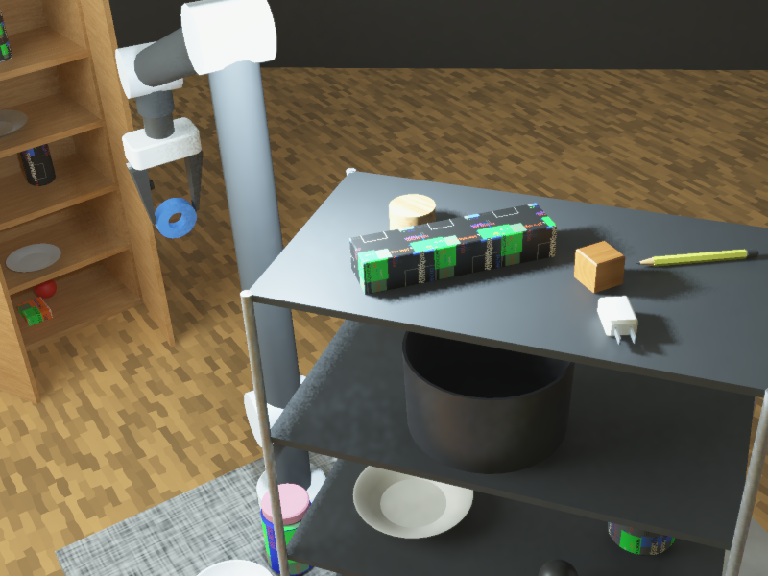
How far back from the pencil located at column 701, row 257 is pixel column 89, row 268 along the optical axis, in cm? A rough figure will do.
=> 220 centimeters
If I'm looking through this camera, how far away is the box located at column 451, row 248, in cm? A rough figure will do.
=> 93 centimeters
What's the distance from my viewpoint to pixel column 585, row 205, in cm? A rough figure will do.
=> 105 centimeters
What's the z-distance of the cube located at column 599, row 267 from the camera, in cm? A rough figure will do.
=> 90 centimeters
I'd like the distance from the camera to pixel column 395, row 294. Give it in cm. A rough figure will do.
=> 93 centimeters
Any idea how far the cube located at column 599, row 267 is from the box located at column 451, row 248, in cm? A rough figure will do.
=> 13 centimeters
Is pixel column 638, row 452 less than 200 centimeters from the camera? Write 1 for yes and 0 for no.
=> 1
